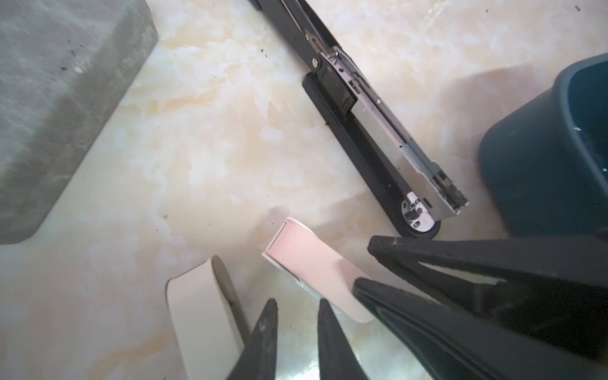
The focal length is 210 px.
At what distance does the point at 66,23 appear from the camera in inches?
4.75

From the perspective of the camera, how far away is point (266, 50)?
18.2cm

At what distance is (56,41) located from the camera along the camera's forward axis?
0.117 meters

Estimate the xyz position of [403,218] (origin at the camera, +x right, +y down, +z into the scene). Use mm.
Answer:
(78, 19, 154)

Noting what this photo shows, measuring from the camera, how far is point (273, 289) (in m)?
0.136

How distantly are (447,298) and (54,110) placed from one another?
22.2 centimetres

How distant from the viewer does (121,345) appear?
0.116 metres

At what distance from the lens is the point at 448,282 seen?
110 mm

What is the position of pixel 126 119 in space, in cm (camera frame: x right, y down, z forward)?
(-11.7, -4.5, 14.7)

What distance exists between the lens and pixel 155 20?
6.74 inches

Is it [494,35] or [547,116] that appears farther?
[494,35]

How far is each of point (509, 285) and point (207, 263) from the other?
0.459 feet

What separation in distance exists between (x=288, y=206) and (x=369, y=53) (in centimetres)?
16.0

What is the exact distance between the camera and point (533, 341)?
0.063m

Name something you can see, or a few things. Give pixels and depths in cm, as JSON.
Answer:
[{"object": "white case", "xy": [200, 313], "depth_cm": 9.8}]

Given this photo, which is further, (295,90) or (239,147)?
(295,90)

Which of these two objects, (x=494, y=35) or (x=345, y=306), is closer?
(x=345, y=306)

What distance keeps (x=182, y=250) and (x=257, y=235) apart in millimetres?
47
